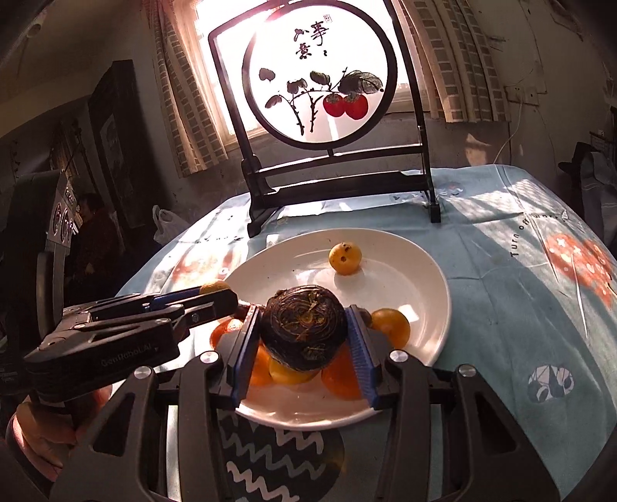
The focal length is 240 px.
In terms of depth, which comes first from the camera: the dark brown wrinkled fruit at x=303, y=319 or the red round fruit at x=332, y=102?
the dark brown wrinkled fruit

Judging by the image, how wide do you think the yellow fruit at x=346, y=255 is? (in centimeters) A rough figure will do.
4 cm

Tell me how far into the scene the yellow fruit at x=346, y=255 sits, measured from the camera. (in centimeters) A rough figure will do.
27 cm

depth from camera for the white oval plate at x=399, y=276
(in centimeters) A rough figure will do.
25 cm

